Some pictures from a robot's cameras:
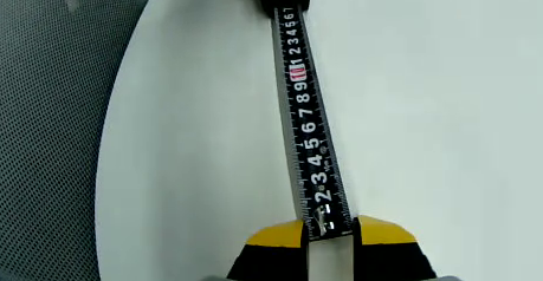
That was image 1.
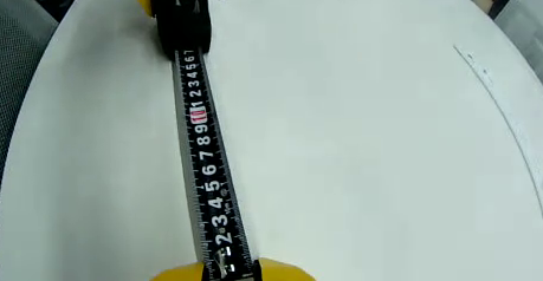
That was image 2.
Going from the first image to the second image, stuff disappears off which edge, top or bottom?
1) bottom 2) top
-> 1)
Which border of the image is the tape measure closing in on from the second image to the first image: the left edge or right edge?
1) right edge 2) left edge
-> 1)
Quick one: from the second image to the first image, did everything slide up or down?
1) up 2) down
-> 1)
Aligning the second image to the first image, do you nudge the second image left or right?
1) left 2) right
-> 2)
